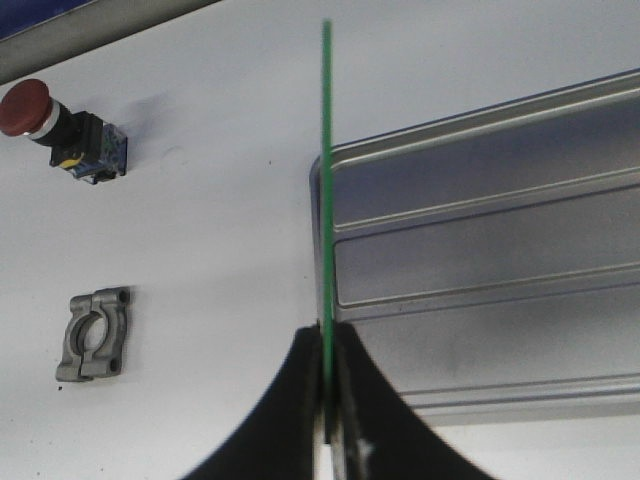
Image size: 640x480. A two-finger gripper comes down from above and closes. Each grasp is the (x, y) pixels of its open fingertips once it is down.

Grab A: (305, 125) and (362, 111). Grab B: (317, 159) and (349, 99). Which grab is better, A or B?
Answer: A

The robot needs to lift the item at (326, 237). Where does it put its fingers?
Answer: [[309, 127], [360, 112]]

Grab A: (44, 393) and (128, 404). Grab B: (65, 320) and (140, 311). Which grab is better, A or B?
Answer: B

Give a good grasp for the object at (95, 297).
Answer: [[60, 339], [139, 333]]

